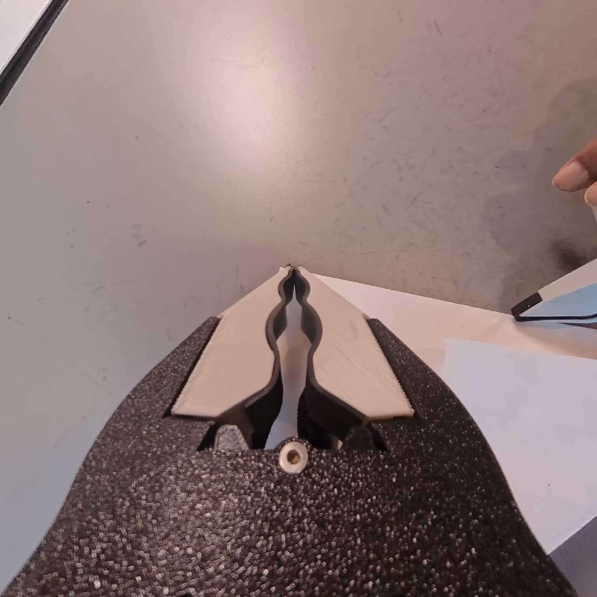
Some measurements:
1. How far from the scuffed grey tabletop near 226,129 is the spot at pixel 62,323?
A) 11 centimetres
B) 17 centimetres
B)
2. What's the straight distance from the spot at pixel 17,500 over to the desk near 258,135?
A) 57 centimetres
B) 26 centimetres
C) 123 centimetres
B)
3. nearer the camera? the spot at pixel 46,78 or the spot at pixel 17,500
A) the spot at pixel 46,78
B) the spot at pixel 17,500
B)
